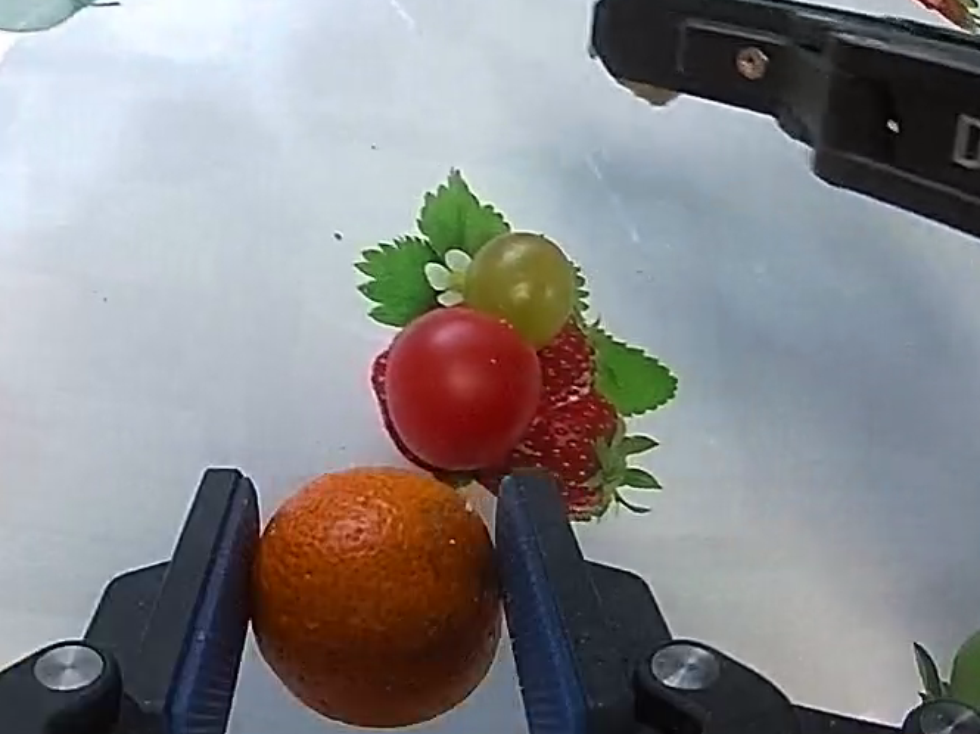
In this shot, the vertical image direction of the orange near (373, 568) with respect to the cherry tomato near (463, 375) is down.
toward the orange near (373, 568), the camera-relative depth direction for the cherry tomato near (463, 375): closer
